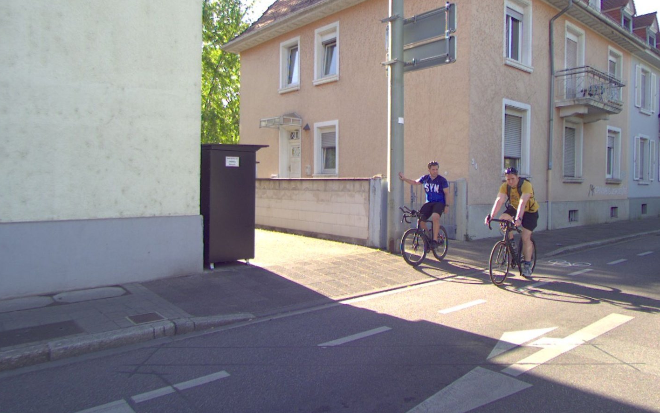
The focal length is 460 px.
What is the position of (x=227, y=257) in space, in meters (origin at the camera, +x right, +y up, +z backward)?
(-1.67, -0.79, -7.51)

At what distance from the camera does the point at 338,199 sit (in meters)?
11.0

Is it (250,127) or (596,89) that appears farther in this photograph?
(250,127)

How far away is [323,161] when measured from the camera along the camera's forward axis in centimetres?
1691

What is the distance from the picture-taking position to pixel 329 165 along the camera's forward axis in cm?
1700

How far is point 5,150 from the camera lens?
214 inches

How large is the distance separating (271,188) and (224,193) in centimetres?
552

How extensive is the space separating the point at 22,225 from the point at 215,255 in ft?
8.99

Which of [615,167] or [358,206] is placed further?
[615,167]

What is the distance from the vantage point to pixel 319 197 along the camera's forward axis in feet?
37.5

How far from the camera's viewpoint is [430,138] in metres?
13.1

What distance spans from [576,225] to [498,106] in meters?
5.84

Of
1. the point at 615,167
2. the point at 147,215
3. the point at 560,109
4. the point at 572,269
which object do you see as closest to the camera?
the point at 147,215

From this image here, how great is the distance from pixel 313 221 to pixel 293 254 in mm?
2871

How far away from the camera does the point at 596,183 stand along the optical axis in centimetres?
1808

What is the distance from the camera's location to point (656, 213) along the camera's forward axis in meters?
23.0

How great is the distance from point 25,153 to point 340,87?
1147 centimetres

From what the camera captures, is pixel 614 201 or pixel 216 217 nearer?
pixel 216 217

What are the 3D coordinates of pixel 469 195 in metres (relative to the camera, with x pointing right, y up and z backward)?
(3.66, 0.29, -12.30)

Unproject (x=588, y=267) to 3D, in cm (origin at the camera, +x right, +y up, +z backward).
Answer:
(488, -110, -896)

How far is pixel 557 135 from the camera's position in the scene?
614 inches

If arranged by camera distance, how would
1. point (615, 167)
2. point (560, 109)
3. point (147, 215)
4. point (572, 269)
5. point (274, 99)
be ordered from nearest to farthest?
point (147, 215) < point (572, 269) < point (560, 109) < point (274, 99) < point (615, 167)

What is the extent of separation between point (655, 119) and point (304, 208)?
795 inches
